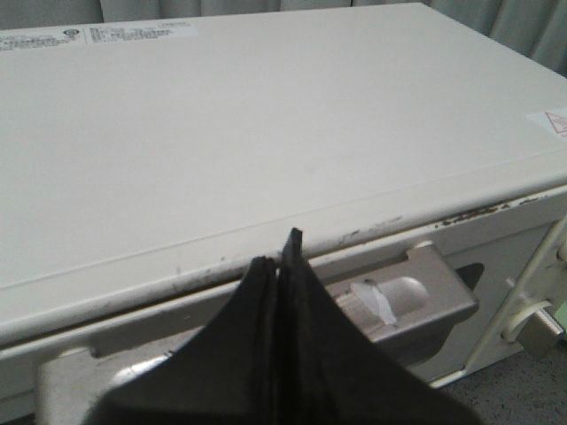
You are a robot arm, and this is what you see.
Operator: Which one's nearer, the oven at pixel (265, 133) or point (431, 292)?
Robot: point (431, 292)
Operator: Depth check: which is nearer the camera, point (45, 317) or point (64, 199)?
Robot: point (45, 317)
Operator: Is point (42, 229) less than 72 mm away from where the picture was taken?
Robot: no
Operator: the camera and point (506, 37) more than 400 mm apart?
Robot: yes
Operator: From the viewpoint of this shot, is point (247, 171) under 100 mm away?
Robot: no
Operator: Please tell me the depth of point (228, 351) as seen from the camera. I need it in millimetres.
Robot: 72 mm
Operator: How far is point (506, 37) to the oven at pixel (265, 133)? I need it in millimetres.
Robot: 639 mm
